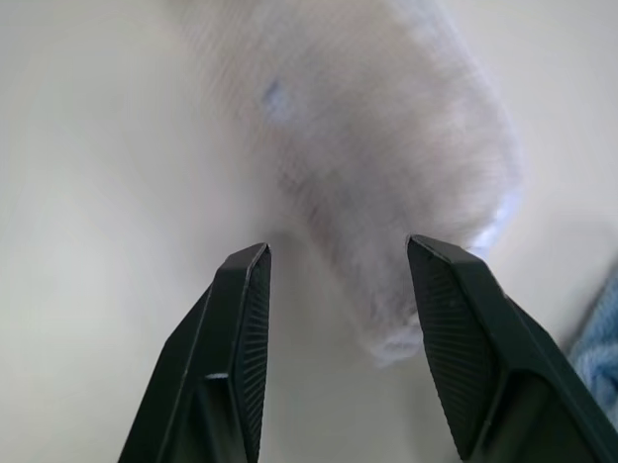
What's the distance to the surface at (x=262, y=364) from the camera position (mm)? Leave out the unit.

79

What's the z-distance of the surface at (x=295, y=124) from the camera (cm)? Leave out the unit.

13.2

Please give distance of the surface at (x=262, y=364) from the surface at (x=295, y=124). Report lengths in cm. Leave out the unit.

8.3

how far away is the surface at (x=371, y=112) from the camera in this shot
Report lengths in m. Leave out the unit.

0.140

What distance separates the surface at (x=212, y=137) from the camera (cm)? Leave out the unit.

12.6

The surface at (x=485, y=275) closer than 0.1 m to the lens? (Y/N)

Y

